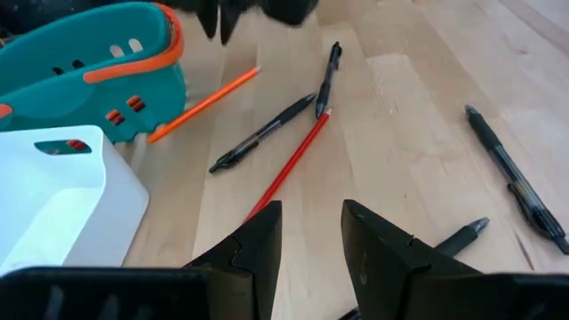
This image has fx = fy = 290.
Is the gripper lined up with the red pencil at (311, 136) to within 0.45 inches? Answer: no
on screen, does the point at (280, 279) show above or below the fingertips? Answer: below
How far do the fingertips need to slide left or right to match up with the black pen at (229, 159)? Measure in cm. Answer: left by 6.8
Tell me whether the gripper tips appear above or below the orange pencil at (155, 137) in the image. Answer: below
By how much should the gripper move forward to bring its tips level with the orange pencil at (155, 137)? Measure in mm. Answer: 226
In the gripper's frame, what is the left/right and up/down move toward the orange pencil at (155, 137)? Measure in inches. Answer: left by 6.5 and down by 1.2
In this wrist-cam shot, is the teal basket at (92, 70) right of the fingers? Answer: no
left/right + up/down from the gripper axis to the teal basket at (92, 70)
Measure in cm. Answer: left by 18.4 and up by 4.6
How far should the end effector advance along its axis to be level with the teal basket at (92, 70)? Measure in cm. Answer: 16.9
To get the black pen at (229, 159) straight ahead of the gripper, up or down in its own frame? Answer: down
